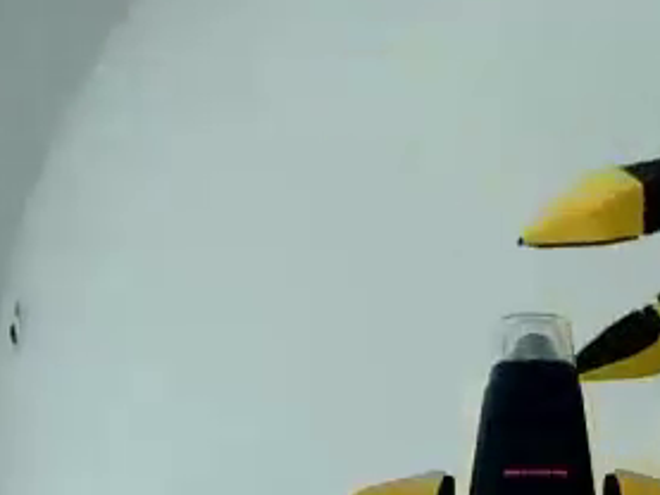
The distance from the camera to the point at column 360, row 143 comes out to 70.7 cm.
The real-world distance between the point at column 449, row 160 and the point at column 651, row 201 is approximately 48.7 cm.
Straight-line distance, the point at column 91, row 353 to the point at column 492, row 74: 96.2 cm.
From the viewpoint of this photo, the point at column 492, row 74 is 61.8 cm away.
Of the point at column 651, row 201 and the point at column 434, row 343, the shallower in depth is the point at column 651, row 201.
Between the point at column 449, row 160 and the point at column 91, row 353, the one lying at greater depth is the point at column 91, row 353.
The point at column 141, row 427 has a depth from the camera of 88.8 cm.
